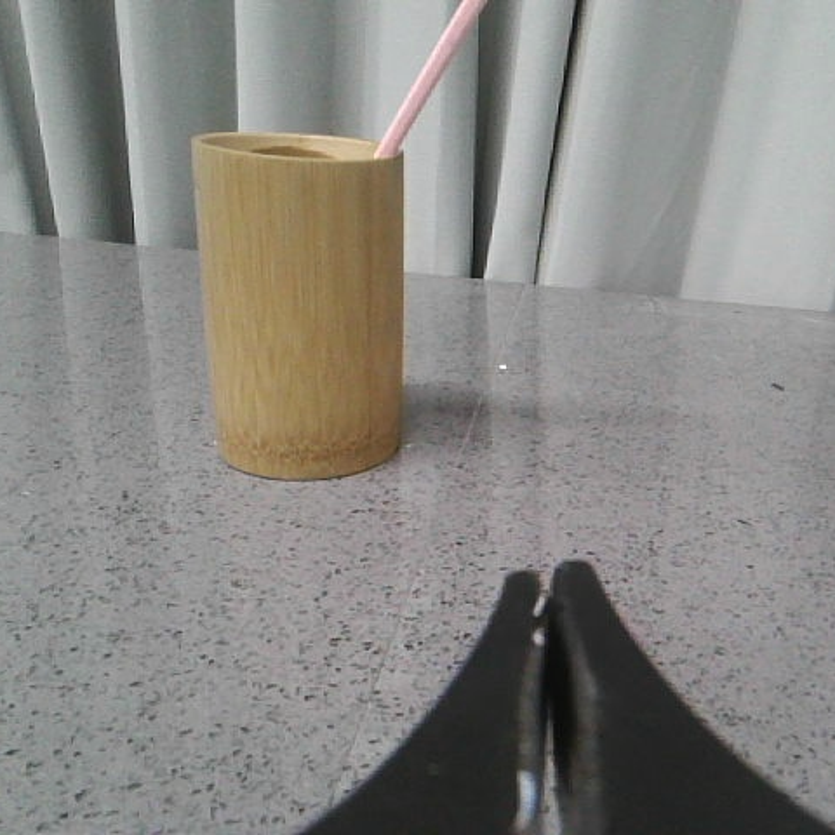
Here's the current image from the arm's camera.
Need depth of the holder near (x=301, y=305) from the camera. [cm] 31.9
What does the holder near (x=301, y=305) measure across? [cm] 7.5
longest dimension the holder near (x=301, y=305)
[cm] 14.8
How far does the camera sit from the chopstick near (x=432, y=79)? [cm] 32.5
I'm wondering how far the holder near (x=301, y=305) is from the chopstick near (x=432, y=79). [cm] 9.9
